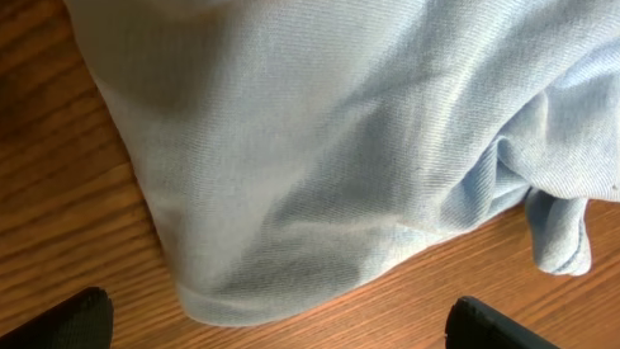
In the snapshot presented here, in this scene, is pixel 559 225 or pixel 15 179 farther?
pixel 559 225

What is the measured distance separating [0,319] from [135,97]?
0.339ft

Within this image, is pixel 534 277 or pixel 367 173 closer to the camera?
pixel 367 173

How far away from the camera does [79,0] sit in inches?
3.84

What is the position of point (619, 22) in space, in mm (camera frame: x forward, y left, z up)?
(111, -80, 40)

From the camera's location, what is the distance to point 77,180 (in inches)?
4.86

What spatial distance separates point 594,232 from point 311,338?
163 millimetres

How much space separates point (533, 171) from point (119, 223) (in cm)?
13.2

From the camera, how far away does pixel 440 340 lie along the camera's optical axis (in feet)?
0.776

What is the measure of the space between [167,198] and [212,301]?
1.56 inches

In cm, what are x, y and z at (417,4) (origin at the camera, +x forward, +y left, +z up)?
(9.9, -2.6, 4.1)

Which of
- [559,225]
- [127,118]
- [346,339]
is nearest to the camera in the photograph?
[127,118]

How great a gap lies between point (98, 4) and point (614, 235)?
0.273 meters

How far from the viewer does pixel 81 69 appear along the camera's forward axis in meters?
0.109

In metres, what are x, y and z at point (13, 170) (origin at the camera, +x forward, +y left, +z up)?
(0.115, 0.088, 0.001)

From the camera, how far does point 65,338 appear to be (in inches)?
2.88

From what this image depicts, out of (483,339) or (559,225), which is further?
(559,225)

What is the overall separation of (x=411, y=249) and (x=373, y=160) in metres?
0.039

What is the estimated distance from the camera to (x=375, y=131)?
0.109m

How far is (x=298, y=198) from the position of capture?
11.7cm

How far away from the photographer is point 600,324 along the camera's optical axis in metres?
0.289

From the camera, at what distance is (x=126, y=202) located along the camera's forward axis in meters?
0.133

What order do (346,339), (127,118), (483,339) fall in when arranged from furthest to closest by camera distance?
1. (346,339)
2. (127,118)
3. (483,339)
